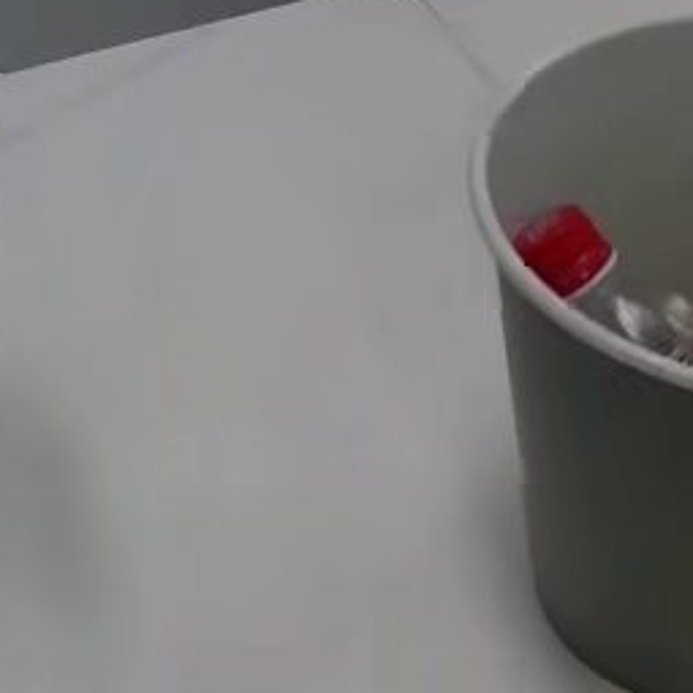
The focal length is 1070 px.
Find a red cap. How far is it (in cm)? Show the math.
Location: (569, 251)
Edges: (540, 217), (589, 283)
Size in the image = sqrt((589 - 540)^2 + (283 - 217)^2) = 82 px
Real size: about 3.1 cm
Distance from the camera = focal length * real size / size in the image = 1070 * 3.1 / 82 = 40.5 cm
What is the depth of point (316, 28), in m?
0.82
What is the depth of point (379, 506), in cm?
54.2
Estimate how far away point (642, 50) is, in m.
0.40
